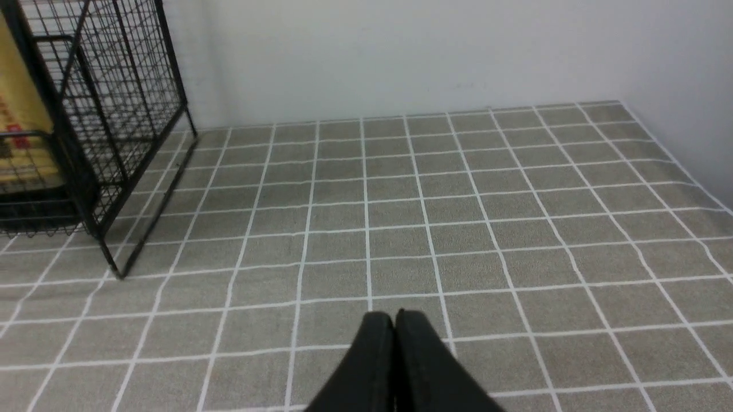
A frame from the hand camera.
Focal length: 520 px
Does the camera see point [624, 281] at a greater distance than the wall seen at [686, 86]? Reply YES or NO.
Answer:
NO.
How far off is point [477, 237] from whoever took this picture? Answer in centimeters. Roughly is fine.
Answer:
41 cm.
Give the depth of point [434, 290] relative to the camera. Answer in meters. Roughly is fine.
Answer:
0.36 m.
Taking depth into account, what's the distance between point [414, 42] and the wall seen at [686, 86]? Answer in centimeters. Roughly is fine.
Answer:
31 cm.
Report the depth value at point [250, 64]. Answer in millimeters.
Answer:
543 mm.
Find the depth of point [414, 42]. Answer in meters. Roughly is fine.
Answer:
0.54 m.
